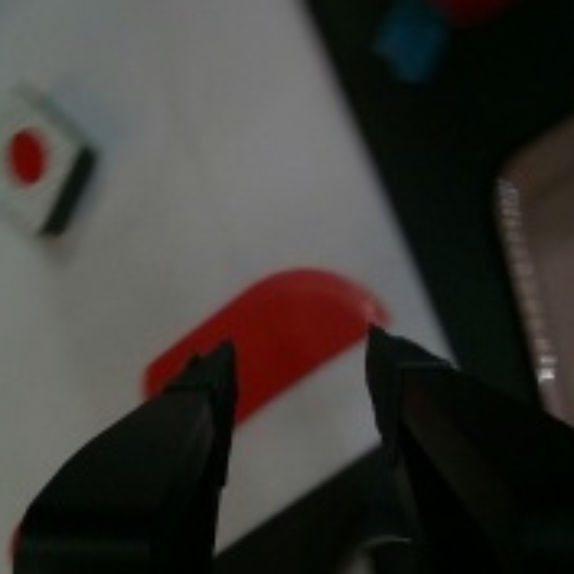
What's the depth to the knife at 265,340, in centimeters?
Approximately 23.1 cm.

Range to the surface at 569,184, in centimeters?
Close to 22.6 cm.

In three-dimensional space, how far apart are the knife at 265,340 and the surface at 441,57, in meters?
They're about 0.122 m apart.

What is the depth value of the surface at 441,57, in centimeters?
The depth is 22.5 cm.

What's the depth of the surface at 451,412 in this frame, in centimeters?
The depth is 9.5 cm.

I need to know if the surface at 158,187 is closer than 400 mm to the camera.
yes

